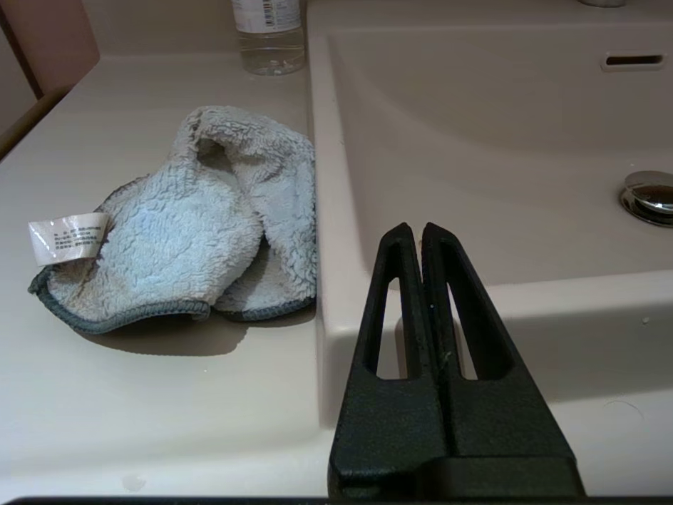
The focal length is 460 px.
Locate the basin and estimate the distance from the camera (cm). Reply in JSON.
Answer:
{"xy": [490, 140], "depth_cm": 43.5}

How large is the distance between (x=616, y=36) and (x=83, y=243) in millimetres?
463

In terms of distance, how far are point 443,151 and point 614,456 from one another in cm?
31.1

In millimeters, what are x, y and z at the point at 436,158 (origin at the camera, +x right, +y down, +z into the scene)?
(89, -83, 409)

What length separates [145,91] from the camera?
0.441 meters

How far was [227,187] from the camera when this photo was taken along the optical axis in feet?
0.698

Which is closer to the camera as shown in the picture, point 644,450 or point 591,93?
point 644,450

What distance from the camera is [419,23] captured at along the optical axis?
414 mm

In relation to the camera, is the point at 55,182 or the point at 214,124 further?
the point at 55,182

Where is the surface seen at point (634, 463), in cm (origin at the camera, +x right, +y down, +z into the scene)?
(11.1, 7.9, 16.1)

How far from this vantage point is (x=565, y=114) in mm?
431

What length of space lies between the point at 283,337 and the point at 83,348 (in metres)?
0.093

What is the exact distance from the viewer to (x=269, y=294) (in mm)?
217

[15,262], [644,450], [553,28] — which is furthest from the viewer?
[553,28]

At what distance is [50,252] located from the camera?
0.699ft

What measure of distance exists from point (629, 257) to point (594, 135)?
0.552ft

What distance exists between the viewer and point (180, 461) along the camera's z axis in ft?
0.590

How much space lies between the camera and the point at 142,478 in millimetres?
176

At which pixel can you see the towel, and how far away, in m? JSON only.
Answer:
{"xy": [190, 226], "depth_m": 0.204}
